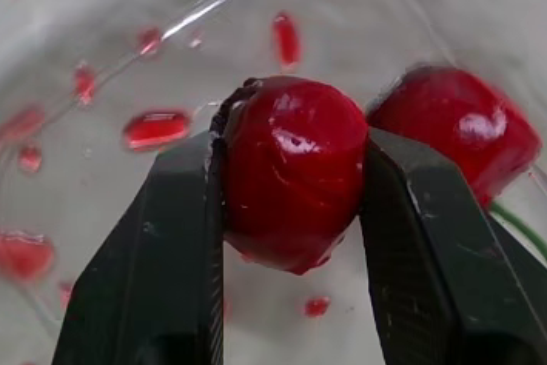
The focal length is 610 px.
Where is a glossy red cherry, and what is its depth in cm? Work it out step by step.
Pixel: (296, 133)
Edge pixels: (278, 266), (299, 78)
Size in the image = sqrt((299 - 278)**2 + (266 - 78)**2) = 189 px
Actual size ~ 2.9 cm
Distance from the camera = focal length * actual size / size in the image = 610 * 2.9 / 189 = 9.4 cm
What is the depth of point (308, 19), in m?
0.126
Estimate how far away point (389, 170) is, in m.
0.079
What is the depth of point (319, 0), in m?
0.127
